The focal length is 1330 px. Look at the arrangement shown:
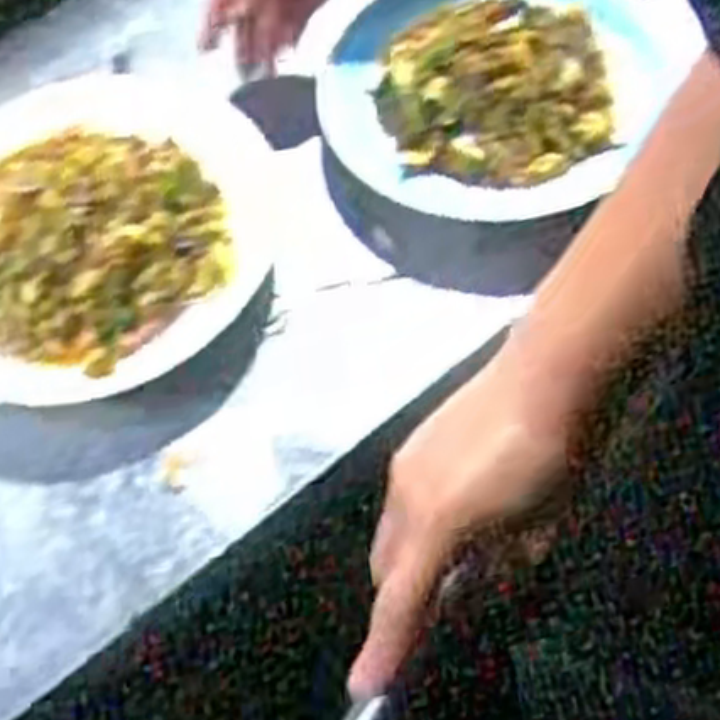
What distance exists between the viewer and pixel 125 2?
102.6 centimetres

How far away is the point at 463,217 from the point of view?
0.862m

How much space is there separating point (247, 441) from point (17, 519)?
14.4cm

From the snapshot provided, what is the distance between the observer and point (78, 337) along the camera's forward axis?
85.3cm

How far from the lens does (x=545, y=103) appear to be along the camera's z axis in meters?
0.877

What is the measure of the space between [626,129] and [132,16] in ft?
1.298

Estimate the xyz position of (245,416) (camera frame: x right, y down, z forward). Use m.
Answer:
(-0.070, 0.034, 0.832)

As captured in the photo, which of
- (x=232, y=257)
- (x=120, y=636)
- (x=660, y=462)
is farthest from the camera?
(x=232, y=257)

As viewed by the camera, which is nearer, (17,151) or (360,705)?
(360,705)

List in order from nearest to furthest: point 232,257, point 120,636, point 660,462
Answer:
point 660,462 → point 120,636 → point 232,257

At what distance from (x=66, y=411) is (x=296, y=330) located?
15.0cm

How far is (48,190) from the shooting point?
860 millimetres

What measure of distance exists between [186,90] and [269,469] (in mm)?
302

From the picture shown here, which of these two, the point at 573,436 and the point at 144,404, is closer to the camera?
the point at 573,436

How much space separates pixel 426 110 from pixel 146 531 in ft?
1.068

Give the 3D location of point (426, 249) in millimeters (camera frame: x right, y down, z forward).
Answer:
(44, -72, 868)

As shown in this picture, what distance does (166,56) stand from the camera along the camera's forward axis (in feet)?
3.198

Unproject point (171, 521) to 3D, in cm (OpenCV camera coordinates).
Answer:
(-11.1, 9.4, 80.5)

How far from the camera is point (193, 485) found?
813 millimetres

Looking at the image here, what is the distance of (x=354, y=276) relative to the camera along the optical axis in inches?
34.55

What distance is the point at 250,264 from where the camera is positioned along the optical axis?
0.872 metres

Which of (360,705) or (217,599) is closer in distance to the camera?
(360,705)

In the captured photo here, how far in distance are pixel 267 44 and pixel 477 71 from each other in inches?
6.42
